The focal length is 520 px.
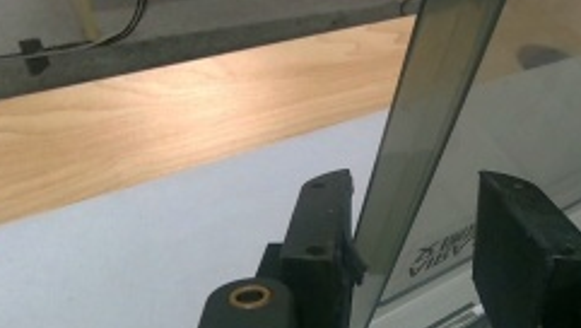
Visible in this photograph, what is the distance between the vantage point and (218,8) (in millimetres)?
1596

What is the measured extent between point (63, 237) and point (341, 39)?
21.8 centimetres

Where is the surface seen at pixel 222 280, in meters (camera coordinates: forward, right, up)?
(0.200, -0.025, -0.045)

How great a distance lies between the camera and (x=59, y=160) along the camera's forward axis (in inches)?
10.49

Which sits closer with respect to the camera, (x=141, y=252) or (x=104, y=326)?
(x=104, y=326)

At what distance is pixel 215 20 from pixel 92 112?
4.330 ft

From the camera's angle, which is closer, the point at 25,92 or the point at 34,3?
the point at 25,92

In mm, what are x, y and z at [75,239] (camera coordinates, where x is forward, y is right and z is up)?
(210, -81, -30)

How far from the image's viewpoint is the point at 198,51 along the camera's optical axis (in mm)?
1453

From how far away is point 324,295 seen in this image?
0.252 feet

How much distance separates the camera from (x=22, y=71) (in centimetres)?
136.2

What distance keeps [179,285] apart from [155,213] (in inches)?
1.43

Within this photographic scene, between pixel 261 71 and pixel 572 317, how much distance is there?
0.27m

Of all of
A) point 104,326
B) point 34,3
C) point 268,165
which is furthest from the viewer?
point 34,3

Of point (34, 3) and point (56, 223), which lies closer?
point (56, 223)

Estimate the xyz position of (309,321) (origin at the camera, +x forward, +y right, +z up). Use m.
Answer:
(0.078, 0.003, -0.024)

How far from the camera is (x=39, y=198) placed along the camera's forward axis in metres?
0.25

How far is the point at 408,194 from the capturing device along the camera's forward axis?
0.298 ft

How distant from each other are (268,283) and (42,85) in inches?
54.84

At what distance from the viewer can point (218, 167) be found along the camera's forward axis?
9.47 inches

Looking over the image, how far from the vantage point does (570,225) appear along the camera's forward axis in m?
0.08

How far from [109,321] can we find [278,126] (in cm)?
14.2

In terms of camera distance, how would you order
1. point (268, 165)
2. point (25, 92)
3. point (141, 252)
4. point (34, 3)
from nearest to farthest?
1. point (141, 252)
2. point (268, 165)
3. point (25, 92)
4. point (34, 3)
